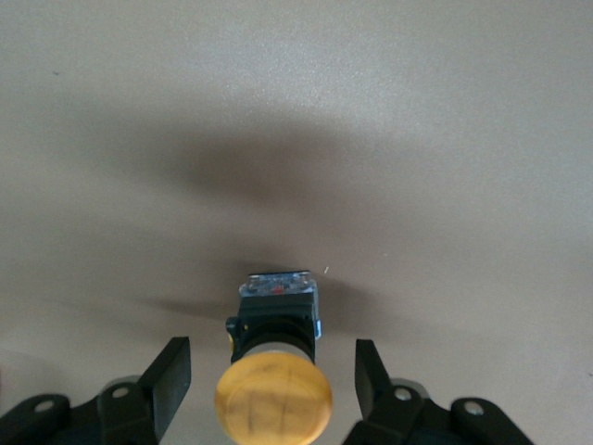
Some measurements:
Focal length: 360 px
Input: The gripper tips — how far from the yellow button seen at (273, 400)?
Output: 0.051 meters
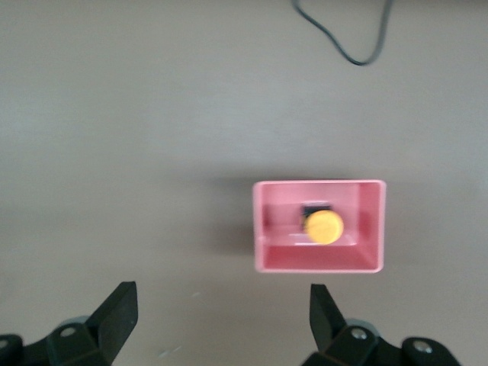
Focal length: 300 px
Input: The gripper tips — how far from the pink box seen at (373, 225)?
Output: 0.253 meters
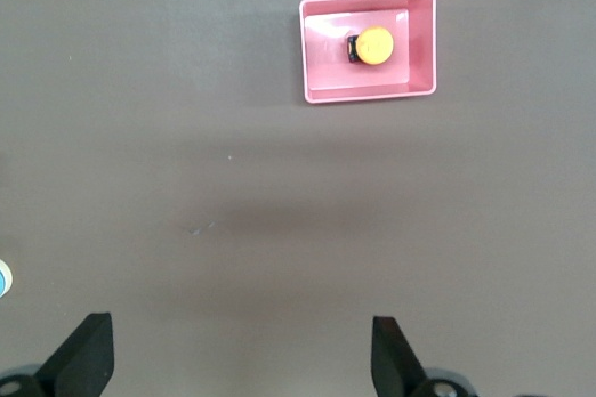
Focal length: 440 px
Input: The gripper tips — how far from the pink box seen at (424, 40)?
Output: 0.429 meters
